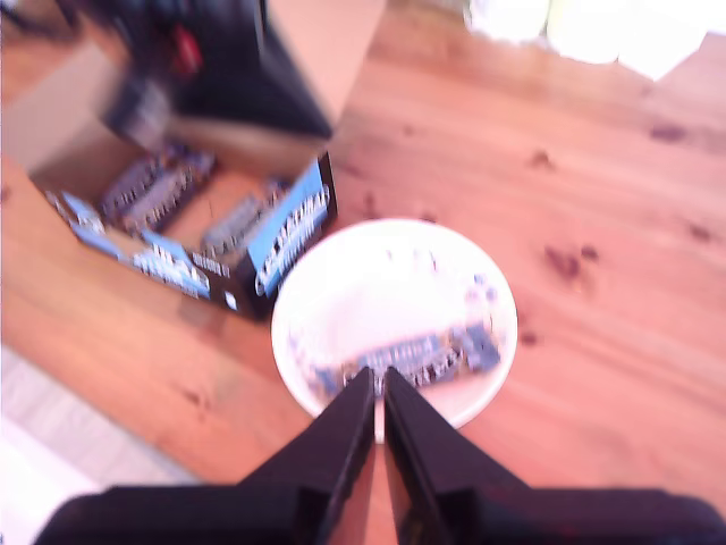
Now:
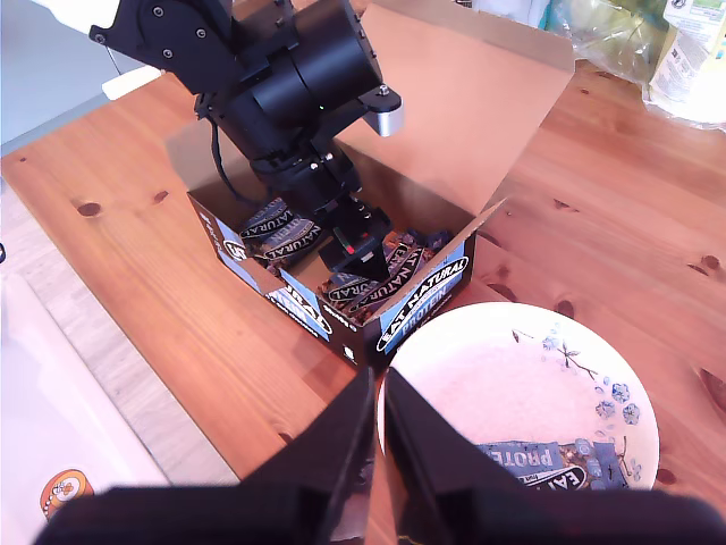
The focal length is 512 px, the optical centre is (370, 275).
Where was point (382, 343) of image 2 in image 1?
[261, 286]
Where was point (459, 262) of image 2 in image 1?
[321, 193]
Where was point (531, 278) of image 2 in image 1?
[394, 201]
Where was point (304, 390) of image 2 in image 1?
[201, 349]
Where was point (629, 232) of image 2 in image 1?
[471, 144]
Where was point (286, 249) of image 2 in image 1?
[149, 219]
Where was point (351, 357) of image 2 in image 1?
[234, 306]
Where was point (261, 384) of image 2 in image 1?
[155, 354]
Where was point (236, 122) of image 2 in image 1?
moved
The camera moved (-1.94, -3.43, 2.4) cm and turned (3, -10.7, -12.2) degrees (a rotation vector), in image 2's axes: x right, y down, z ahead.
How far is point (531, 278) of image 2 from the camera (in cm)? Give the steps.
In image 1: (394, 201)
Lens distortion: small
Corrected for the turn = (394, 201) rotated by (-3, 10.7, 12.2) degrees = (503, 244)
Parallax in y = 244 − 278 = -34 px
Pixels from centre = 244 − 275 = -31 px
Depth = (focal length × move down − pixels from centre × move ahead) ÷ parallax = (512 × (-3.43) − (-31) × 2.4) ÷ (-34) = (-1756.16 − (-74.4)) ÷ (-34) = -1681.76 ÷ (-34) = 49.5 cm
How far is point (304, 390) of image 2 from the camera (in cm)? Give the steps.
In image 1: (201, 349)
Lens distortion: small
Corrected for the turn = (201, 349) rotated by (-3, 10.7, 12.2) degrees = (287, 346)
Parallax in y = 346 − 390 = -44 px
Pixels from centre = 346 − 275 = 71 px
Depth = (focal length × move down − pixels from centre × move ahead) ÷ parallax = (512 × (-3.43) − 71 × 2.4) ÷ (-44) = (-1756.16 − 170.4) ÷ (-44) = -1926.56 ÷ (-44) = 43.8 cm
